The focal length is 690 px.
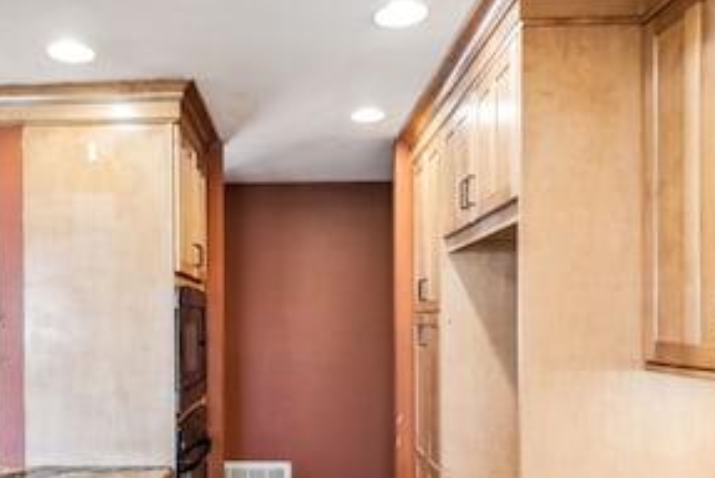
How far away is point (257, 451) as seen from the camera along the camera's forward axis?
15.3ft

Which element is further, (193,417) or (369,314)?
(369,314)

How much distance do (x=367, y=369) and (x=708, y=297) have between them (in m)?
3.26

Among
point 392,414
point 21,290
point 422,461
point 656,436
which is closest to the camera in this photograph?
point 656,436

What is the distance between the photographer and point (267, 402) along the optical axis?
4.69 m

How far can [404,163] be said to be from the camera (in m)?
3.79

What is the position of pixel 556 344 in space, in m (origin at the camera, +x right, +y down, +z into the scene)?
(0.55, 0.31, 2.01)

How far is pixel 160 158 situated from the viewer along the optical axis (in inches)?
110

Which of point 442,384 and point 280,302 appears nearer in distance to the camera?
point 442,384

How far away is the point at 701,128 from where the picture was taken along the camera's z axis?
1788 millimetres

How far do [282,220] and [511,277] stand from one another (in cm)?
219

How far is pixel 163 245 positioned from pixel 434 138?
1.28 meters

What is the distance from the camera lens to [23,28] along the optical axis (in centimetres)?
224

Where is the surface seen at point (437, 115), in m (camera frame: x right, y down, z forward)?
(0.32, -0.50, 3.10)

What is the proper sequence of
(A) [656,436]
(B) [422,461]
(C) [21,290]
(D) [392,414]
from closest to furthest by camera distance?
(A) [656,436] < (C) [21,290] < (B) [422,461] < (D) [392,414]

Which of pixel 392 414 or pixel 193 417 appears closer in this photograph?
pixel 193 417

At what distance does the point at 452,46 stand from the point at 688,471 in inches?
61.7

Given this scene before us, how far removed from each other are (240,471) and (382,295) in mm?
1593

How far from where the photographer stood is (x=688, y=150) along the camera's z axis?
71.9 inches

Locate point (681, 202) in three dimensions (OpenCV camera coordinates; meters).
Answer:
(0.79, -0.07, 1.85)

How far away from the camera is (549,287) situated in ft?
6.61

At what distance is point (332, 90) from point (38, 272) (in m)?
1.45

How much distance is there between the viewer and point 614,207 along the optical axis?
2046mm
